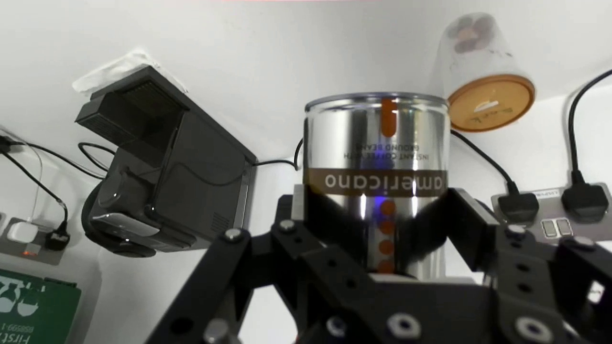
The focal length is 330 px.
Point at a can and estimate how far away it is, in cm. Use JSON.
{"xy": [377, 134], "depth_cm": 13.9}
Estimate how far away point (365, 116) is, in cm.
14.0
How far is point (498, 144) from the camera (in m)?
0.572
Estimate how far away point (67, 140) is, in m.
0.798
